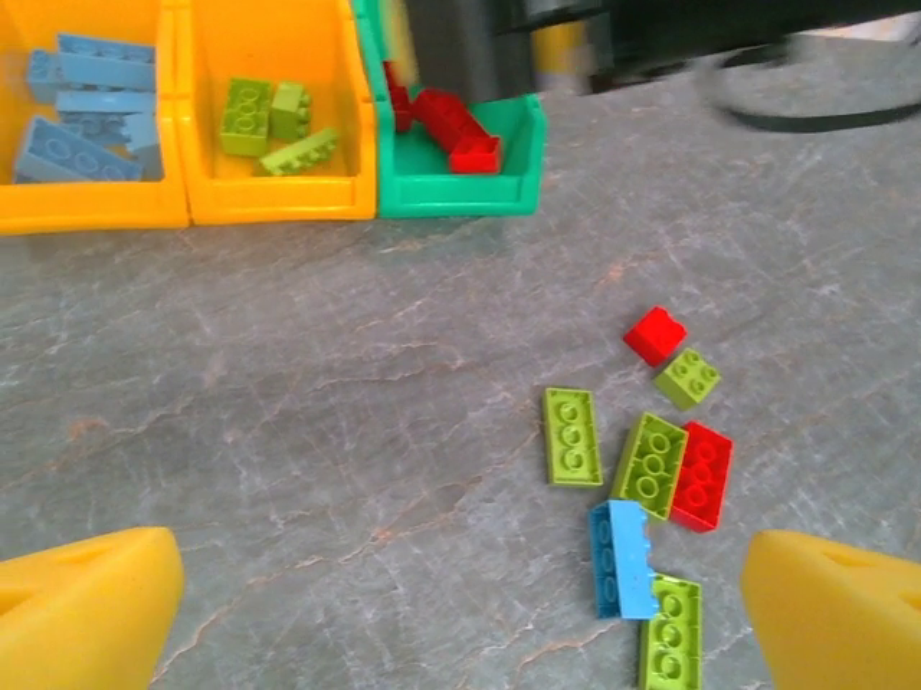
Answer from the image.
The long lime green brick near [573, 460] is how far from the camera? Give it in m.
Its depth is about 0.362 m.

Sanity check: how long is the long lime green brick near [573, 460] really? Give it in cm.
About 6.4 cm.

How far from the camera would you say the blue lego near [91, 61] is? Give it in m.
That's 0.381 m.

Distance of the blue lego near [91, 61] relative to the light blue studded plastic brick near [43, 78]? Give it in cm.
~4.7 cm

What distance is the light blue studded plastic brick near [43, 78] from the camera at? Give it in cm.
Its depth is about 39.7 cm.

